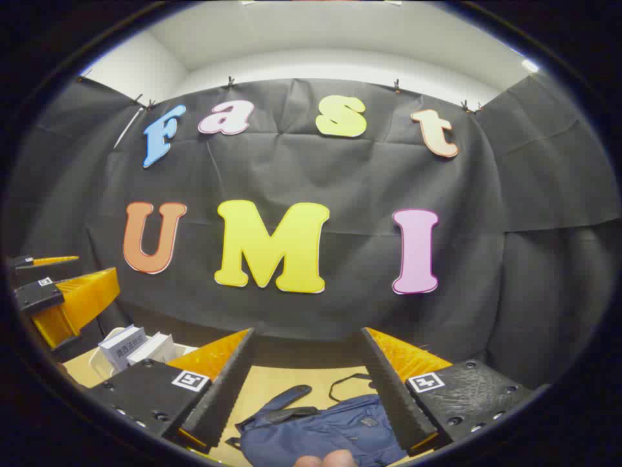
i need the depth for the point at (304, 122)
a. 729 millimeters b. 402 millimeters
a
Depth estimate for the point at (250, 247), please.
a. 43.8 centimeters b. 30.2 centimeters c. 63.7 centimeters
c
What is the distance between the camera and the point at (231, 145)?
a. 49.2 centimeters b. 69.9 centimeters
b
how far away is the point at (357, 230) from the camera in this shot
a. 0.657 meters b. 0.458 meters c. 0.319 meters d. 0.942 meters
a
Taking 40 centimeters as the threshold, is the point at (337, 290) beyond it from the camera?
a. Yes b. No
a
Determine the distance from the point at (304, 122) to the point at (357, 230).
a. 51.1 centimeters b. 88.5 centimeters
a
